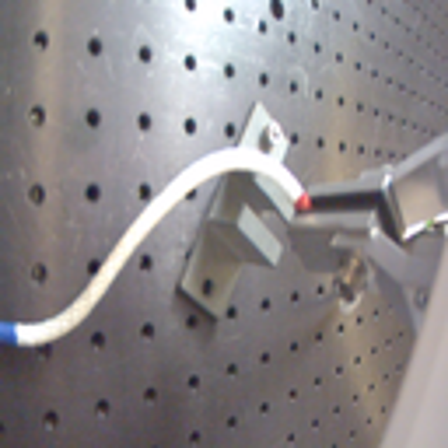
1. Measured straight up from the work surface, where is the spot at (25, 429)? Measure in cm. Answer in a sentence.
It's 0.0 centimeters up.
